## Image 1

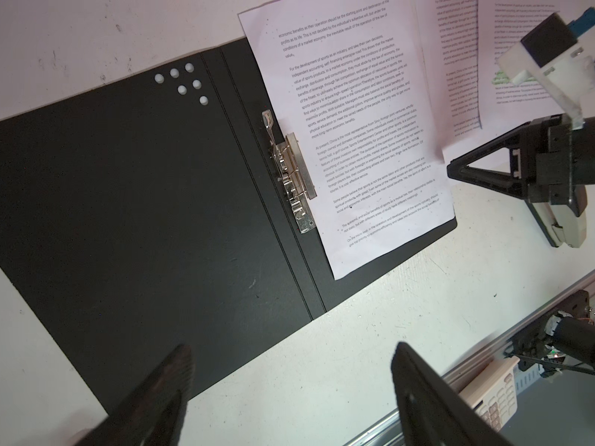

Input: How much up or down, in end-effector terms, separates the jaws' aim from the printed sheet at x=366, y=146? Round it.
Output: up 1 inch
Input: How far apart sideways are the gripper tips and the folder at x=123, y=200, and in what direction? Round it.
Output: left 6 inches
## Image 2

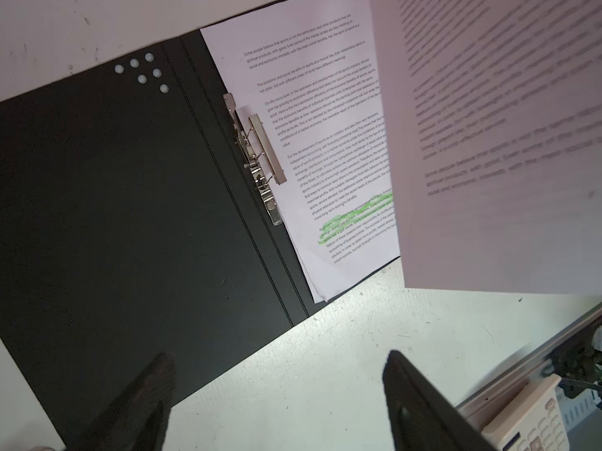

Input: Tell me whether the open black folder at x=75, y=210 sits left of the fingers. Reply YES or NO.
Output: YES
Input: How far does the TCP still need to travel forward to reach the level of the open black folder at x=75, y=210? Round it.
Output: 7 inches
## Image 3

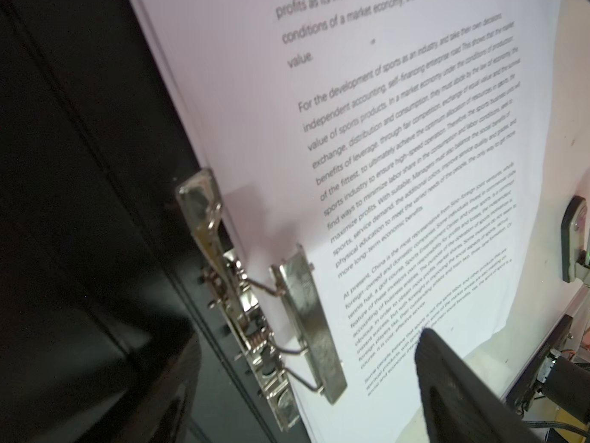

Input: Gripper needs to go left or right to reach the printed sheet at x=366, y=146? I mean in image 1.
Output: right
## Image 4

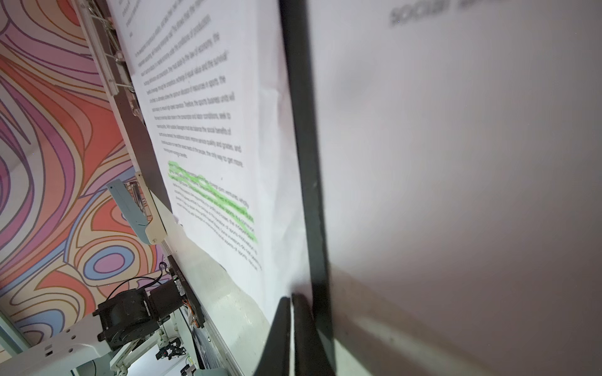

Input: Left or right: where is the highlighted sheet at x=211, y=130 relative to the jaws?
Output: left
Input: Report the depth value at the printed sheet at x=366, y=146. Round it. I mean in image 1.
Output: 12 inches
